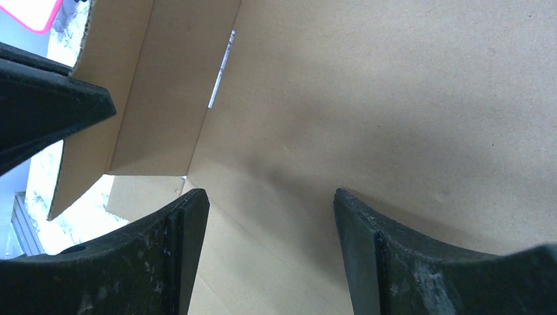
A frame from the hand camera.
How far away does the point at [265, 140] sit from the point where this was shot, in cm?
About 18.5 centimetres.
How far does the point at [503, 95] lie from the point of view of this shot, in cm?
About 11.2 centimetres.
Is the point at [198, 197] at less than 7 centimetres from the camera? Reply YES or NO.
NO.
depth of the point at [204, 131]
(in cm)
About 22.3 centimetres.
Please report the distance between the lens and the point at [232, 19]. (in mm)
About 203 millimetres.
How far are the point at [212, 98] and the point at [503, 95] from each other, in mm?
About 176 millimetres.
